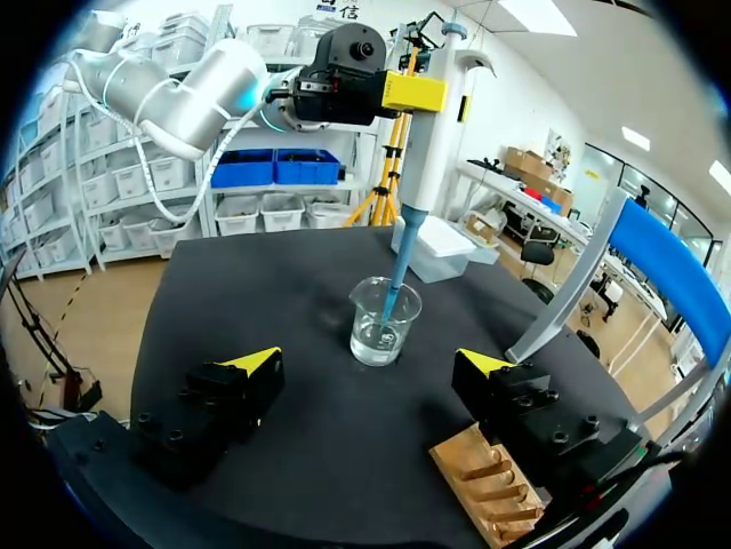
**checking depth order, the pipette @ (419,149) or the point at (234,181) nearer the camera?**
the pipette @ (419,149)

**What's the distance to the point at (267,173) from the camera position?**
1305 mm

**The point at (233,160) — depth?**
1508 mm

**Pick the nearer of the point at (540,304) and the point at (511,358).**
the point at (511,358)

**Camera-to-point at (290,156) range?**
1693 mm

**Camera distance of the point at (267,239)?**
433 mm

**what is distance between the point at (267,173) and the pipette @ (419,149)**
1422 mm

